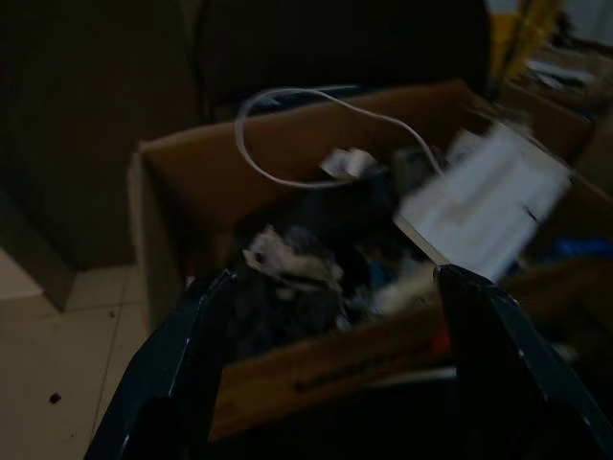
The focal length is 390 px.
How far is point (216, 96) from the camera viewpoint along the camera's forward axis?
541 millimetres

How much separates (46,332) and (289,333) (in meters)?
0.868

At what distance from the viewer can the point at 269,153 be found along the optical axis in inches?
20.36

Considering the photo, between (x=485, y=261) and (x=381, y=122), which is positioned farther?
(x=381, y=122)

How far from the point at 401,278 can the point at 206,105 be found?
363mm

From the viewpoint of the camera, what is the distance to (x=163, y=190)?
0.502m

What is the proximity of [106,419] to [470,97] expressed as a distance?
0.551 meters

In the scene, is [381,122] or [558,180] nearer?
[558,180]

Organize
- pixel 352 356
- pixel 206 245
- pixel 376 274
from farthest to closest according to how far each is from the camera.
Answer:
pixel 206 245, pixel 376 274, pixel 352 356

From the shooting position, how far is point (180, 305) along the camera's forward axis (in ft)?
0.280

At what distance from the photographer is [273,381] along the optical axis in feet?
1.088

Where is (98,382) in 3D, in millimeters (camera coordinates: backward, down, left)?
(-862, 340, 465)

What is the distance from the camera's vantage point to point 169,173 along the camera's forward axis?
494 millimetres

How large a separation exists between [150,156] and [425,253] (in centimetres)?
33.2

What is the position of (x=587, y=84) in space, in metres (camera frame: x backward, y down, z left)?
(-0.957, -0.348, -0.675)

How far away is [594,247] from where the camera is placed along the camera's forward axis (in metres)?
0.338

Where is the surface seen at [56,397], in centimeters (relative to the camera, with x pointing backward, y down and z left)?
(-87.0, 37.5, 56.2)

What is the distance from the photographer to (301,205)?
0.475m

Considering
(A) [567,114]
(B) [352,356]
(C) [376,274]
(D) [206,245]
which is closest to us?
(B) [352,356]

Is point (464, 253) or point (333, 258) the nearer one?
point (464, 253)

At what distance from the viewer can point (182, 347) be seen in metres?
0.073

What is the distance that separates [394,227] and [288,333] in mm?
164

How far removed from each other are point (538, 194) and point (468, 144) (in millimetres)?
137
